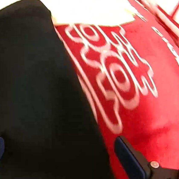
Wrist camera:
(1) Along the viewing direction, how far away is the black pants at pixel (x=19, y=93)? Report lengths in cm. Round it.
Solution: Maybe 10 cm.
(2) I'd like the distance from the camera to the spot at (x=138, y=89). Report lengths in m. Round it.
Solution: Approximately 0.17 m.
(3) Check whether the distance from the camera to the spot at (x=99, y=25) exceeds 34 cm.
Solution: Nope.
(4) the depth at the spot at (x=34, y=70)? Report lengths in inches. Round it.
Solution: Estimated at 4 in.
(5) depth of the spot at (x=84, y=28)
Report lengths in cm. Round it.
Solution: Around 18 cm.
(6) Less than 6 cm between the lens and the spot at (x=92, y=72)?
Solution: Nope.
